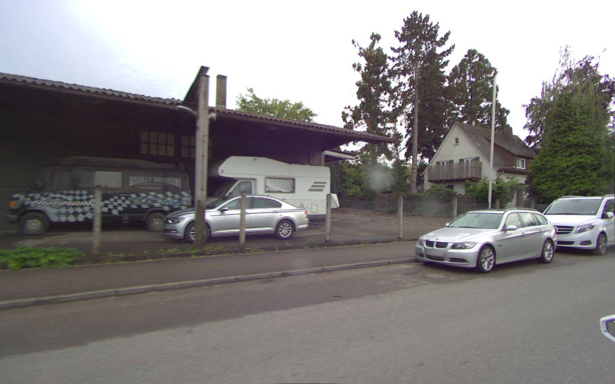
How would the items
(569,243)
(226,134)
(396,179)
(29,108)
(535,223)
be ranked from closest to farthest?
(535,223), (569,243), (29,108), (226,134), (396,179)

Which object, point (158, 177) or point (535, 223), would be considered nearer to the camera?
point (535, 223)

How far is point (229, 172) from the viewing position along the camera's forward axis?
11.8 m

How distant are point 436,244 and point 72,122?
13.4 metres

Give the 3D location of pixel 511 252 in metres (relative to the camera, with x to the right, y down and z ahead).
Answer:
(4.95, 1.38, 7.74)

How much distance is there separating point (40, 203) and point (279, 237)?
7330mm

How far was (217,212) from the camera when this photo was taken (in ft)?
30.9

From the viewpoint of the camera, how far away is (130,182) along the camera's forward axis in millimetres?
10770

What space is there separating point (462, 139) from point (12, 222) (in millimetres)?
35032

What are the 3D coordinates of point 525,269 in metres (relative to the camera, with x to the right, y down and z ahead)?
(4.84, 1.63, 7.06)

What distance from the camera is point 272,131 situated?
1593cm

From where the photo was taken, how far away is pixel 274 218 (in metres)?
10.3

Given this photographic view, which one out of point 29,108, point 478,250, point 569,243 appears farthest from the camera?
point 29,108

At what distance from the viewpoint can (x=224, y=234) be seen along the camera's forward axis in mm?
10525

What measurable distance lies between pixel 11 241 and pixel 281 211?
7141 mm

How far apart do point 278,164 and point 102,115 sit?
7125 millimetres

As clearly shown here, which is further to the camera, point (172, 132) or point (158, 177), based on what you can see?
point (172, 132)

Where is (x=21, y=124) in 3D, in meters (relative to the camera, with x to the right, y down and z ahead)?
(-10.26, -2.41, 11.24)

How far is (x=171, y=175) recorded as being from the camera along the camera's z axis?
37.5 feet

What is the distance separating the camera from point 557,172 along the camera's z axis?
61.2ft

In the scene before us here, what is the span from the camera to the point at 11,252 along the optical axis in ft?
20.8

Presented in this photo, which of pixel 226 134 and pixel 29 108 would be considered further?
pixel 226 134

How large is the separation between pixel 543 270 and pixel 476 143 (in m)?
28.1
